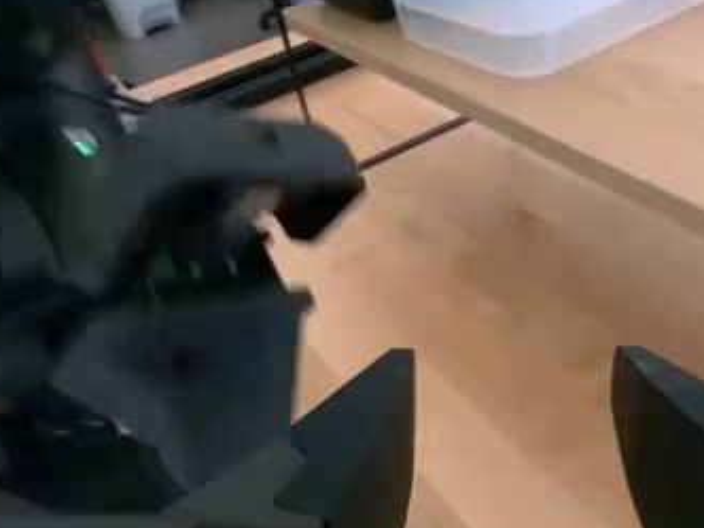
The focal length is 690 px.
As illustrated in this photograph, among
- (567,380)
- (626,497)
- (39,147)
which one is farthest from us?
(567,380)

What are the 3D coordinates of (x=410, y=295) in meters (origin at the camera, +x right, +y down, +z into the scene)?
(0.039, 0.021, 0.448)

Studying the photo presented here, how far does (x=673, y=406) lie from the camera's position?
7.8cm

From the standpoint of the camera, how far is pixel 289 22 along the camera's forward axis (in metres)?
0.491

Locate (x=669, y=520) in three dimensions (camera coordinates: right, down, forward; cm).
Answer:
(3.9, 3.2, 8.0)

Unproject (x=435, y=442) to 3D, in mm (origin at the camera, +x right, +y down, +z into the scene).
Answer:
(44, 92, 354)

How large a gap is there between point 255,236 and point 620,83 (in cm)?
21.1

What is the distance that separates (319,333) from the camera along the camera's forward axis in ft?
1.445

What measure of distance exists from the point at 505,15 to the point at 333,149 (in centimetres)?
19.5

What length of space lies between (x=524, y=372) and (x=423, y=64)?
179 millimetres

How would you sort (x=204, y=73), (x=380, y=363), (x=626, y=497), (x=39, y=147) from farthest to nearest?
(x=204, y=73) → (x=626, y=497) → (x=39, y=147) → (x=380, y=363)

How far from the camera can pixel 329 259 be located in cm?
50.0

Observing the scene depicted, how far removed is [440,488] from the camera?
33.2cm

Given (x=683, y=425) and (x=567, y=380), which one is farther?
(x=567, y=380)

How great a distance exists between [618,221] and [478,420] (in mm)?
194

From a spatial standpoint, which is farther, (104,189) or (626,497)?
(626,497)

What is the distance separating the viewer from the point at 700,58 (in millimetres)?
308

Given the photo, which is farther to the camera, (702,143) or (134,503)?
(702,143)

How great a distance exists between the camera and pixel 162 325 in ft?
0.537

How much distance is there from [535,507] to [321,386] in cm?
14.5

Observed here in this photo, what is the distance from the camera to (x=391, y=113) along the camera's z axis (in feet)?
2.183

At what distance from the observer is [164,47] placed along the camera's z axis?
352.5 cm

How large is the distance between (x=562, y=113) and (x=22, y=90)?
21.0 centimetres
